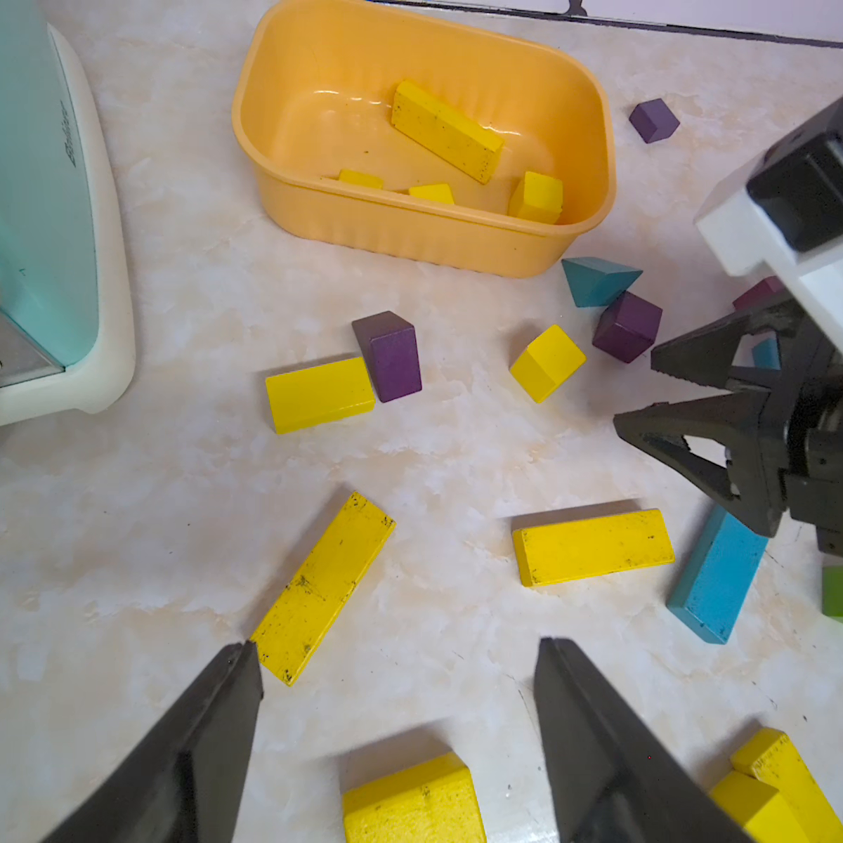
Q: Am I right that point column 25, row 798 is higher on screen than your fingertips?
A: no
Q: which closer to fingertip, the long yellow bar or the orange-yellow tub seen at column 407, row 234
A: long yellow bar
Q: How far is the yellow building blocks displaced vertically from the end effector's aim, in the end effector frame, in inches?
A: 3.9 up
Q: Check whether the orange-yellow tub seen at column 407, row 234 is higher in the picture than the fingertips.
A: yes
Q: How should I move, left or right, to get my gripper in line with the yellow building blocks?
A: right
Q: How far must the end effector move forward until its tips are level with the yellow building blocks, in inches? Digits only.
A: 13.4
